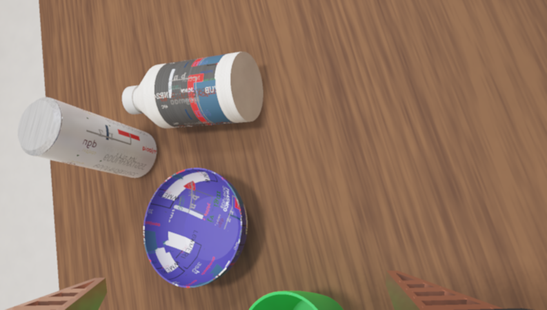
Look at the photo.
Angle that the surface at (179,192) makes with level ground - 52°
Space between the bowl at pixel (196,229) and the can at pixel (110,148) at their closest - 51 mm
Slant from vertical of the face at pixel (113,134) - 0°
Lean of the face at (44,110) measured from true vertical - 90°
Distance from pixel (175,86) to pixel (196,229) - 142 mm
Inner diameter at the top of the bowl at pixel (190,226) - 106 mm
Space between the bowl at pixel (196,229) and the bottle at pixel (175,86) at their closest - 46 mm
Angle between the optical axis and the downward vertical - 28°
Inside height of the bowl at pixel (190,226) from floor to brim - 35 mm
